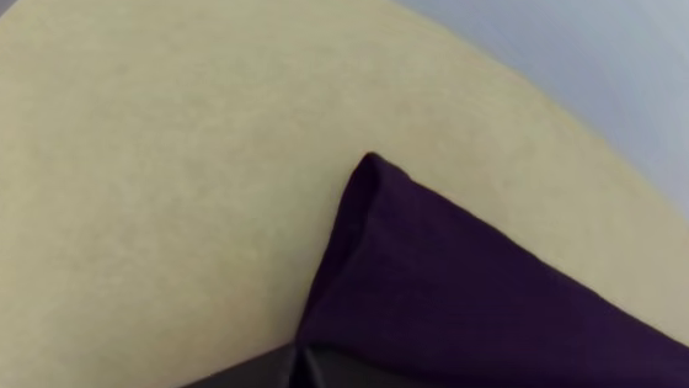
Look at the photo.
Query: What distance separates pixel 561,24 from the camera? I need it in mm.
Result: 316 mm
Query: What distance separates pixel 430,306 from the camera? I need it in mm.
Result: 169 mm
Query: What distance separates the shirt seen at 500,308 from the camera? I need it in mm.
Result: 184 mm
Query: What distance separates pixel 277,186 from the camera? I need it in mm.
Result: 172 mm
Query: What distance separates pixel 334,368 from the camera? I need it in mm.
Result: 78 mm
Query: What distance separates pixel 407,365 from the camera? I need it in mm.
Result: 156 mm
